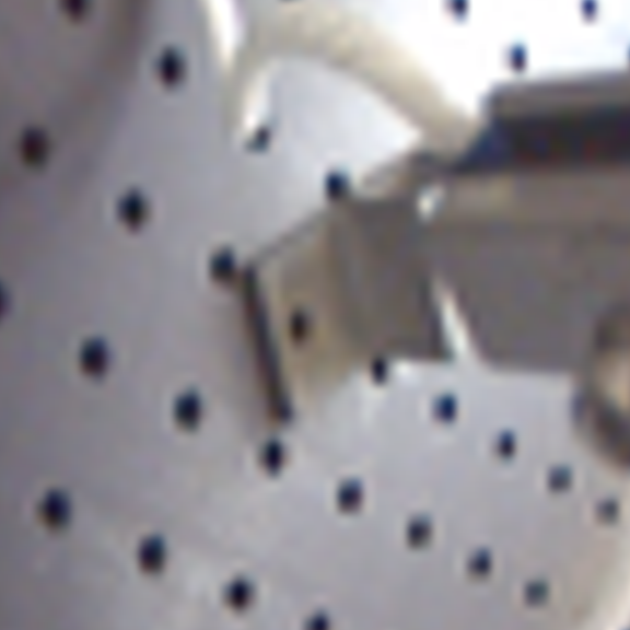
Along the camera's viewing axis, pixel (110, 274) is 0.25 m out.
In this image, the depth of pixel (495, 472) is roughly 0.32 m.
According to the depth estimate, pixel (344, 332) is 0.28 m from the camera.
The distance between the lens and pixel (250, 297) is 0.27 m.
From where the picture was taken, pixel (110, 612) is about 0.25 m away.
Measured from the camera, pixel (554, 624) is 0.34 m away.
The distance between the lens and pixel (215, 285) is 0.26 m.
